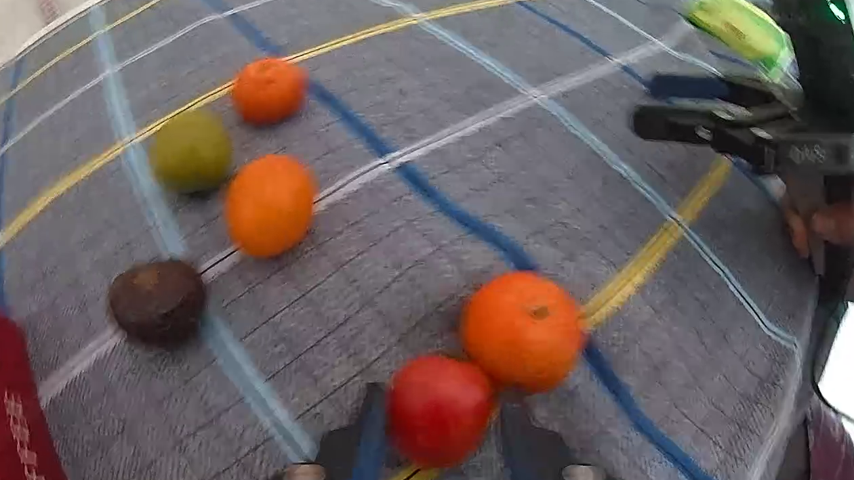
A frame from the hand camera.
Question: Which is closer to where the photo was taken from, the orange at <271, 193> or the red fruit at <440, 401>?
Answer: The red fruit

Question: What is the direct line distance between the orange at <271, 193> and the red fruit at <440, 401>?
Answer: 90 mm

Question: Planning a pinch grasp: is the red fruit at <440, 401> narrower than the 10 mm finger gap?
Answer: No

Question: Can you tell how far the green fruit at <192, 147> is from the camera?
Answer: 141 mm

